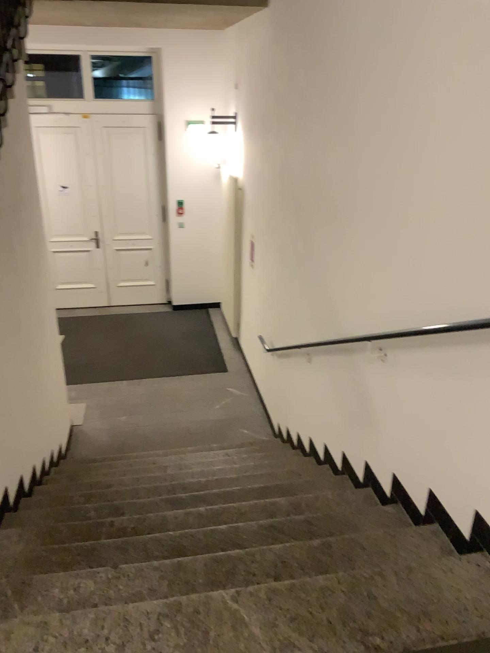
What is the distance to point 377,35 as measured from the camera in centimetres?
247

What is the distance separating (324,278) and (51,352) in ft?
6.08

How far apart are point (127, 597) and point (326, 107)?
2.72 meters

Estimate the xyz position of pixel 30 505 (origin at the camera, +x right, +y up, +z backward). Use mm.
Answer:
(-1178, -1025, -2996)

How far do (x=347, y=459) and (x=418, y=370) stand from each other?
3.53 feet

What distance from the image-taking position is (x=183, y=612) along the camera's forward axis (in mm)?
1663

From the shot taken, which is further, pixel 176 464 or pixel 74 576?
pixel 176 464

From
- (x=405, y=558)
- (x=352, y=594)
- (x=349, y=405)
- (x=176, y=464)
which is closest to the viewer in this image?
(x=352, y=594)

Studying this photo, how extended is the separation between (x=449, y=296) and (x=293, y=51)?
8.02 feet

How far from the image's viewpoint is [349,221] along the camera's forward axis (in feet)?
9.77

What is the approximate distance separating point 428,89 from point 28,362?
2.83 meters

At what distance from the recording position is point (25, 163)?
143 inches

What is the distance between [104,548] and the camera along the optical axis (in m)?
2.18

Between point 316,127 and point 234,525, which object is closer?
point 234,525

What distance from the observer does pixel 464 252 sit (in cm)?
194

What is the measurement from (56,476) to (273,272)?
216 centimetres

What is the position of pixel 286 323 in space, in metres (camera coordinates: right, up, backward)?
(0.33, -0.04, -4.28)

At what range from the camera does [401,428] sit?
251 cm

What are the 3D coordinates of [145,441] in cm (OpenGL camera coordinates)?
(-85, -106, -470)

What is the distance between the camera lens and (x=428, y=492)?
2.22 meters

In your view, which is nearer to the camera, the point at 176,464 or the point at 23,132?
the point at 23,132

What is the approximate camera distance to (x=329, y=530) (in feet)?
7.59

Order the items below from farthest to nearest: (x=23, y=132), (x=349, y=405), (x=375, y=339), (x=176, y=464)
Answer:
(x=176, y=464), (x=23, y=132), (x=349, y=405), (x=375, y=339)
